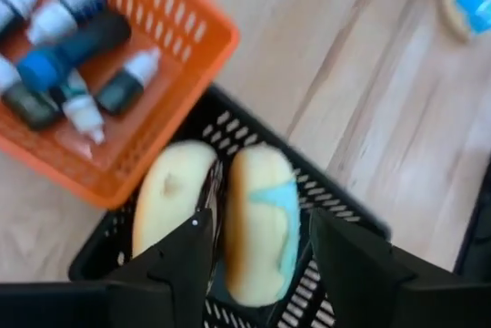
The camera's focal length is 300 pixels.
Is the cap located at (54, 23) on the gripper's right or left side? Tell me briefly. Left, that's it.
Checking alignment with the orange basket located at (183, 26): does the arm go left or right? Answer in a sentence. I'd say left.
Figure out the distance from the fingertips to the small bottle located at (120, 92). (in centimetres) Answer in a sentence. It's 11.5 centimetres.
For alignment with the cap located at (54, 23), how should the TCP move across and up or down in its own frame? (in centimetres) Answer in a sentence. Go 10.6 centimetres to the left and 7.4 centimetres up.
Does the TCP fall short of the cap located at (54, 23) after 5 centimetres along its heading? yes
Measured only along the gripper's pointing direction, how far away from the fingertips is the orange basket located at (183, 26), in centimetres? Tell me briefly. About 9.0 centimetres, forward only.
